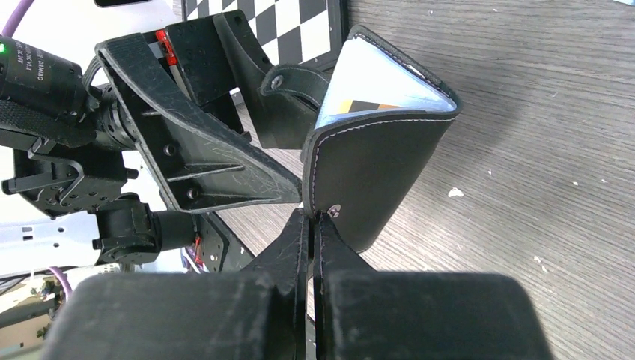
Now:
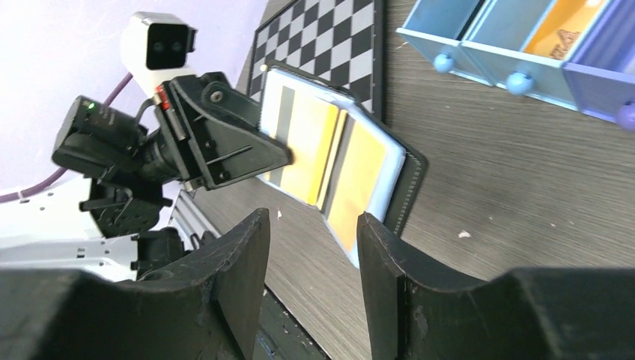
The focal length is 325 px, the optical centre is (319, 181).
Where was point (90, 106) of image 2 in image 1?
moved
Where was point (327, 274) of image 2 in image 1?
hidden
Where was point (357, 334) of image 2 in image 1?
hidden
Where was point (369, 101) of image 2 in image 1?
[324, 13]
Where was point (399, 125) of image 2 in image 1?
hidden
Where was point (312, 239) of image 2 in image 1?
hidden
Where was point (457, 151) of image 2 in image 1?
[446, 79]
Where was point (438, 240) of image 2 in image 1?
[423, 199]
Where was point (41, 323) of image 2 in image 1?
on the gripper
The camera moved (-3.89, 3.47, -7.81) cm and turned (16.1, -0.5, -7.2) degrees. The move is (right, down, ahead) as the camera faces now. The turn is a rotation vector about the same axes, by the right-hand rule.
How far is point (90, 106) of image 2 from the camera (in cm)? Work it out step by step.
Same point in image 1: it moved, so can't triangulate
Depth ≈ 29.1 cm
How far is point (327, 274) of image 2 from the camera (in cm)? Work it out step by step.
Same point in image 1: hidden, so can't triangulate
Depth ≈ 39.6 cm
